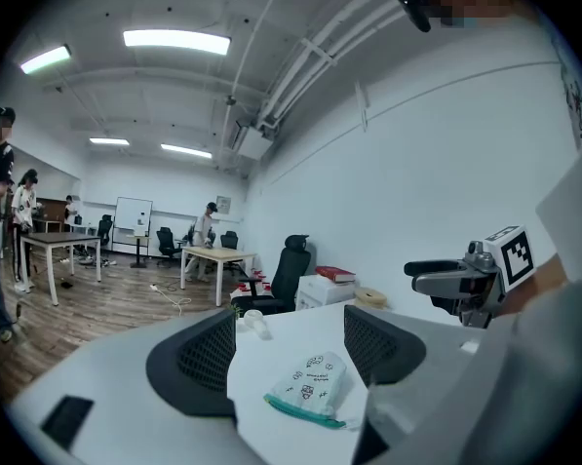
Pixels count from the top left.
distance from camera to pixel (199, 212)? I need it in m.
4.22
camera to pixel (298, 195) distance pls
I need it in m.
1.85
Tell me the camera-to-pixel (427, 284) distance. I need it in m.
0.14
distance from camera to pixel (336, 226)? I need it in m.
1.23
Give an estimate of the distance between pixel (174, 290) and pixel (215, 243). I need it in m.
2.53
